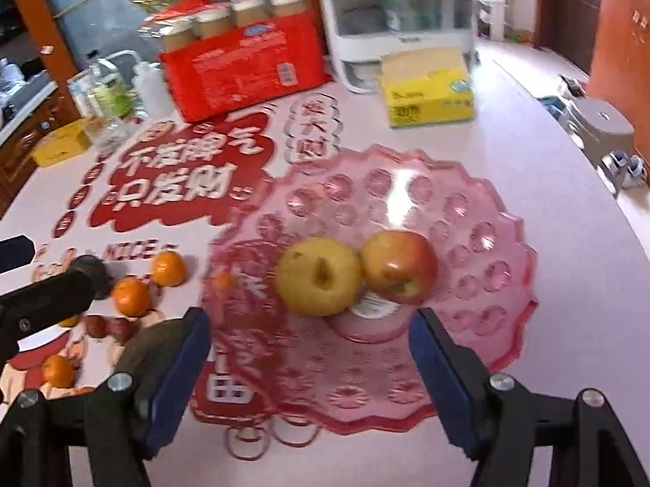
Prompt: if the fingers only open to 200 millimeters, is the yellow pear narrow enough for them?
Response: Yep

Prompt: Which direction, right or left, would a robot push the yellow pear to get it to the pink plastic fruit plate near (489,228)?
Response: right

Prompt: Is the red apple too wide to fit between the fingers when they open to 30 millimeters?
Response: Yep

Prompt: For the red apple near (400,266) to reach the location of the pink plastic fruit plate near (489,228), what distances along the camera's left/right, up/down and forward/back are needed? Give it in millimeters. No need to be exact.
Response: 89 to the right; 29 up; 14 forward

